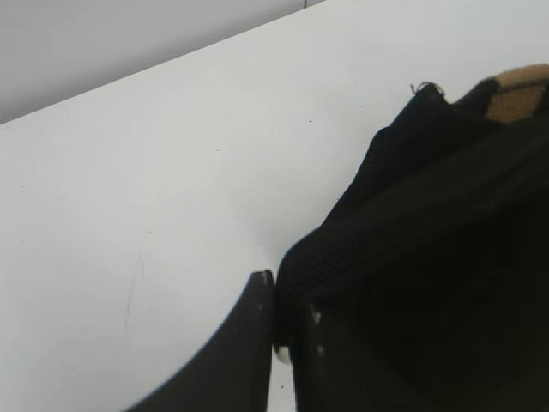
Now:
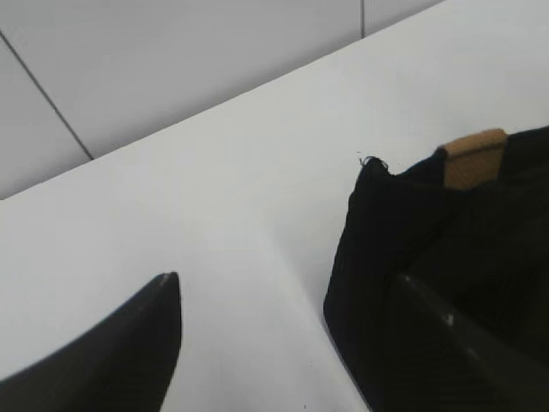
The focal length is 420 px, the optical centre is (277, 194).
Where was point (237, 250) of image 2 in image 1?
[191, 210]
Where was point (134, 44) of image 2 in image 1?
out of view
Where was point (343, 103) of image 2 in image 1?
[282, 52]
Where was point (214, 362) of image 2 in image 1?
[186, 335]
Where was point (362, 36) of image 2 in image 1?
out of view
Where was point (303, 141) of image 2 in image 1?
[245, 91]
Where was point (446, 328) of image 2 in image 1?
on the gripper
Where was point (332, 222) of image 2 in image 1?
[292, 175]
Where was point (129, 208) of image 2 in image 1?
[44, 168]
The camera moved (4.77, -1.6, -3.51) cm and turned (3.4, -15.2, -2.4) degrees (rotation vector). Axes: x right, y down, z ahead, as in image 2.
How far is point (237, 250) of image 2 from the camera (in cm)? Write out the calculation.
Match in image 1: (191, 210)
Lens distortion: small
Without the rotation = (191, 210) rotated by (-3.4, 15.2, 2.4) degrees = (302, 233)
Shift in x = 302 - 237 = 65 px
Pixels from centre = 302 - 277 = 25 px
Depth = (focal length * move right - pixels from centre * move ahead) / shift = (420 * 4.77 - 25 * (-3.51)) / 65 = (2003.4 - (-87.75)) / 65 = 2091.15 / 65 = 32.2 cm
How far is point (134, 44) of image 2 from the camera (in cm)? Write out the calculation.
Match in image 1: out of view, so can't triangulate
Depth ≈ 40.5 cm
